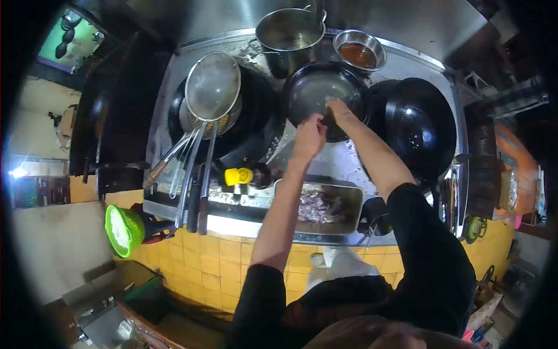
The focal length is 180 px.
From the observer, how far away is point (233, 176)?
1.048 ft

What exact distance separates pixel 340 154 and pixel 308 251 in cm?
89.5

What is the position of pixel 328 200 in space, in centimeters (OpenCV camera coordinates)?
(14.5, 8.2, 58.8)

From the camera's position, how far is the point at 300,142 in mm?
399

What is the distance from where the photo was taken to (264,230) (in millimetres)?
349

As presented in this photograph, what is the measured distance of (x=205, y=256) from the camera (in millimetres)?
1363

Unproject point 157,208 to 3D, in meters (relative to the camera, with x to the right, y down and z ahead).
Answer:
(-0.552, 0.143, 0.625)

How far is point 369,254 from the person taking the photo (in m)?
1.222

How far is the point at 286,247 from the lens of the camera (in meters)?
0.344

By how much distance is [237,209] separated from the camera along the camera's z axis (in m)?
0.665

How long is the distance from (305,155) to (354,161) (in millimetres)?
292

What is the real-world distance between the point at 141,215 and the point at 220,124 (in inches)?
35.80

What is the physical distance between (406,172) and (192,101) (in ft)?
2.208

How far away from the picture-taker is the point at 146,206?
0.640 m

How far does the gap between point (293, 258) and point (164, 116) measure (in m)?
1.269

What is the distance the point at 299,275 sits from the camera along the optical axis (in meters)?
1.251

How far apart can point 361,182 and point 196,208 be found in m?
0.554

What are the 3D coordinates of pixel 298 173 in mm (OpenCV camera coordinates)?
(28, -5, 378)
